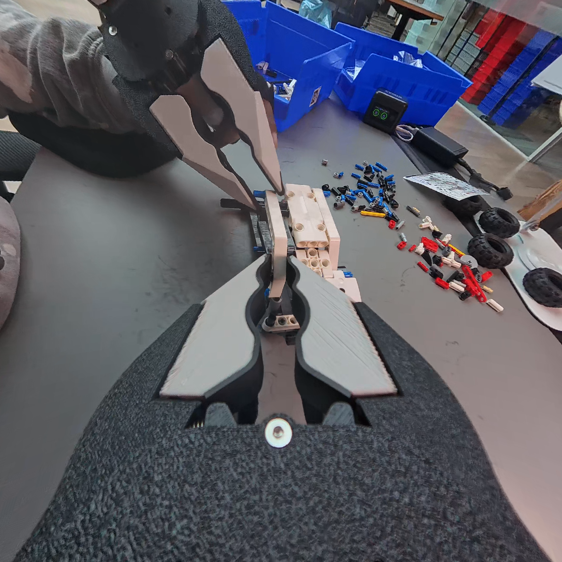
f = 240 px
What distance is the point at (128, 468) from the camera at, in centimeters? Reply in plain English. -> Looking through the camera, the point at (128, 468) is about 4.6 cm away.
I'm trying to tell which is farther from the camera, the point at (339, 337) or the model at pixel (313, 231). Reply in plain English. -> Of the point at (339, 337) and the model at pixel (313, 231), the more remote from the camera is the model at pixel (313, 231).
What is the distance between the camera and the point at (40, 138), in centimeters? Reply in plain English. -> Measured from the camera, the point at (40, 138) is 26.0 cm away.
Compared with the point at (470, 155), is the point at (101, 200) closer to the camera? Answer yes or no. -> yes
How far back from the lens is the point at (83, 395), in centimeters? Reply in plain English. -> The point at (83, 395) appears at a camera distance of 15.6 cm.
